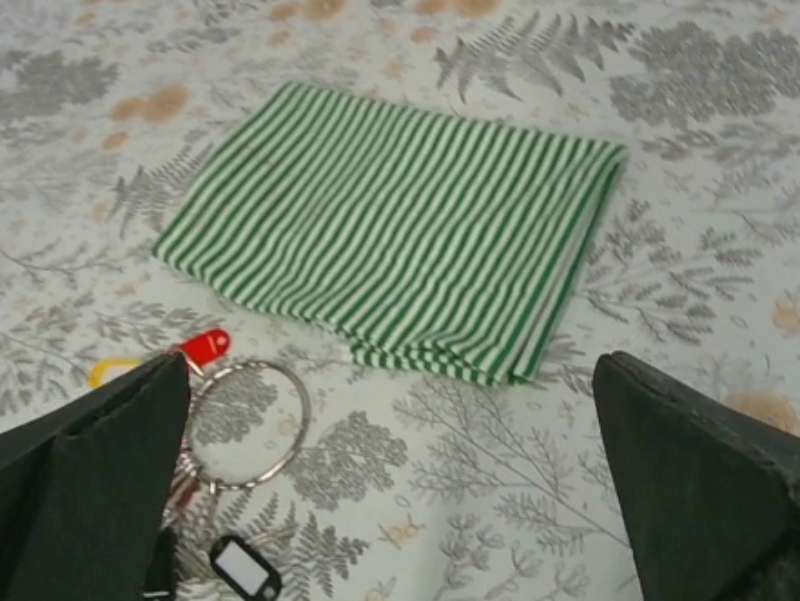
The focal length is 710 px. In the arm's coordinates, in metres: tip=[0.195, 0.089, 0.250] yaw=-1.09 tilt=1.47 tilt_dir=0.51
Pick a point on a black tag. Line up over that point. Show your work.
Black tag: pixel (234, 561)
Spot straight below the gripper: (532, 588)
Gap right in the picture ≈ -0.161 m
Gap up in the picture ≈ 0.021 m
Picture right, in the arm's axes = (cos(yaw), sin(yaw)) = (cos(-1.09), sin(-1.09)) = (0.462, -0.887)
Picture up, in the arm's axes = (-sin(yaw), cos(yaw)) = (0.887, 0.462)
Move = gap right * picture right + gap up * picture up = -0.161 * (0.462, -0.887) + 0.021 * (0.887, 0.462) = (-0.056, 0.153) m
Target = tip + move = (0.195, 0.089) + (-0.056, 0.153) = (0.139, 0.242) m
Length of the move = sqrt((-0.056)^2 + 0.153^2) = 0.163 m
Lined up already (within 0.02 m)? 0.163 >= 0.02, so no
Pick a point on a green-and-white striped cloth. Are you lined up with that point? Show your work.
Green-and-white striped cloth: pixel (416, 231)
Spot straight below the gripper: (532, 588)
Gap right in the picture ≈ -0.052 m
Gap up in the picture ≈ 0.222 m
Picture right, in the arm's axes = (cos(yaw), sin(yaw)) = (cos(-1.09), sin(-1.09)) = (0.462, -0.887)
Picture up, in the arm's axes = (-sin(yaw), cos(yaw)) = (0.887, 0.462)
Move = gap right * picture right + gap up * picture up = -0.052 * (0.462, -0.887) + 0.222 * (0.887, 0.462) = (0.173, 0.149) m
Target = tip + move = (0.195, 0.089) + (0.173, 0.149) = (0.368, 0.238) m
Length of the move = sqrt(0.173^2 + 0.149^2) = 0.228 m
Lined up (within 0.02 m)? 0.228 >= 0.02, so no
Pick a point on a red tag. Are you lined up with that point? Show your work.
Red tag: pixel (205, 349)
Spot straight below the gripper: (532, 588)
Gap right in the picture ≈ -0.199 m
Gap up in the picture ≈ 0.158 m
Picture right, in the arm's axes = (cos(yaw), sin(yaw)) = (cos(-1.09), sin(-1.09)) = (0.462, -0.887)
Picture up, in the arm's axes = (-sin(yaw), cos(yaw)) = (0.887, 0.462)
Move = gap right * picture right + gap up * picture up = -0.199 * (0.462, -0.887) + 0.158 * (0.887, 0.462) = (0.048, 0.250) m
Target = tip + move = (0.195, 0.089) + (0.048, 0.250) = (0.243, 0.339) m
Length of the move = sqrt(0.048^2 + 0.250^2) = 0.255 m
Lined up (within 0.02 m)? 0.255 >= 0.02, so no
